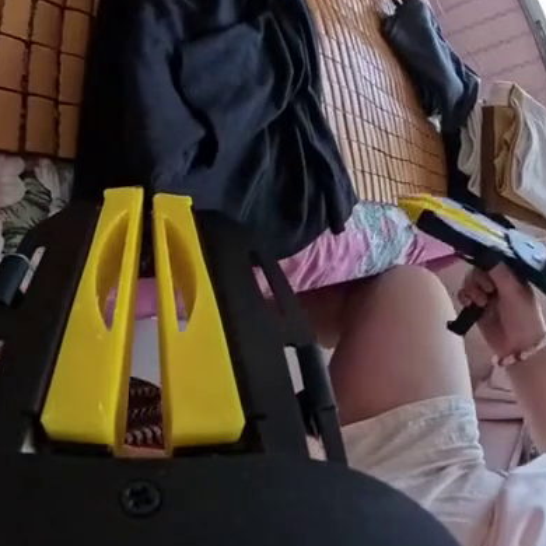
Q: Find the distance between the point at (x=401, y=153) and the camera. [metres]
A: About 0.679 metres from the camera.
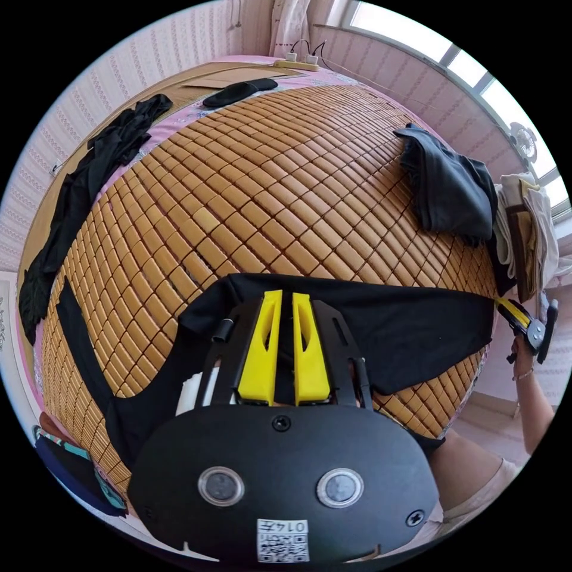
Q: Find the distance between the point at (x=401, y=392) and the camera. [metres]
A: About 0.190 metres from the camera.
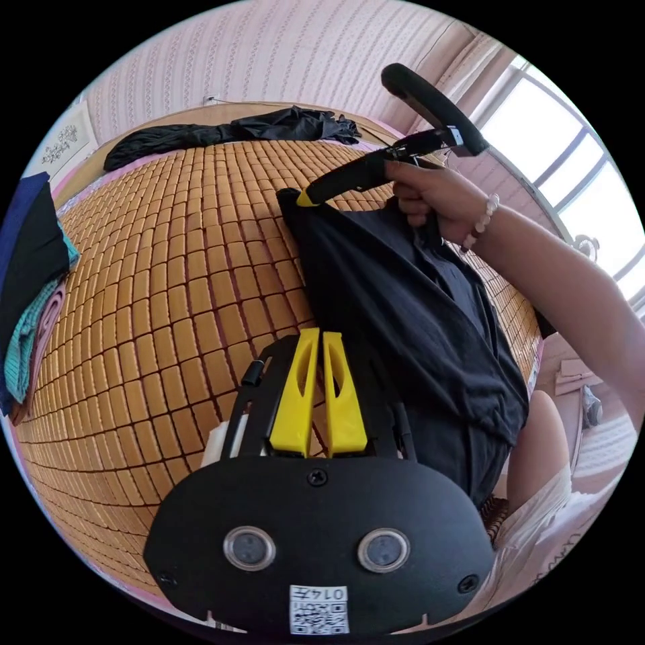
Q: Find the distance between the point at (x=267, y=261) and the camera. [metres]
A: About 0.210 metres from the camera.
